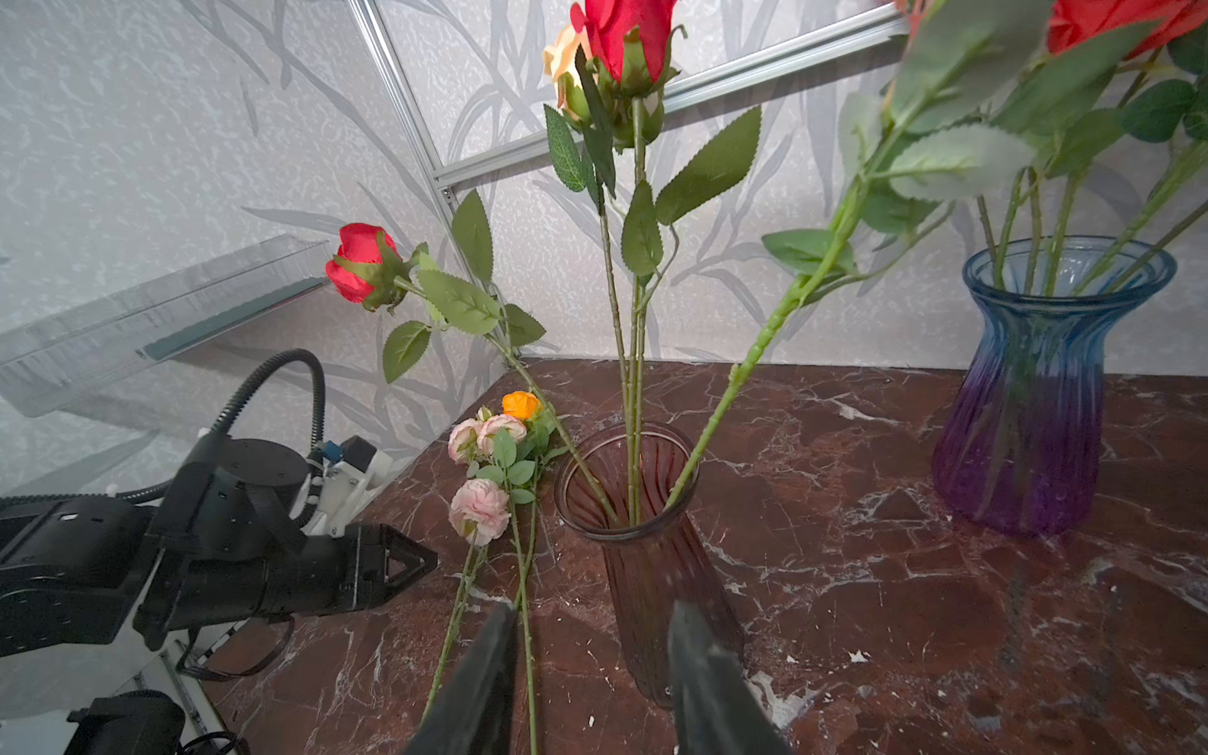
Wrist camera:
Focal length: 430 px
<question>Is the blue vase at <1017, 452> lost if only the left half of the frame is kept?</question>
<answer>Yes.</answer>
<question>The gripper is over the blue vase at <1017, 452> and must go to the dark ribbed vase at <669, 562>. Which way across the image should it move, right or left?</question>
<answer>Left.</answer>
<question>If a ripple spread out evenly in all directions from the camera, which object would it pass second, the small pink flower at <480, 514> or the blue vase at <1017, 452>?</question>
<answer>The small pink flower.</answer>
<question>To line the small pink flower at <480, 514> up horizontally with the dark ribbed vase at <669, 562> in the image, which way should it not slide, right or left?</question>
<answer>Left.</answer>
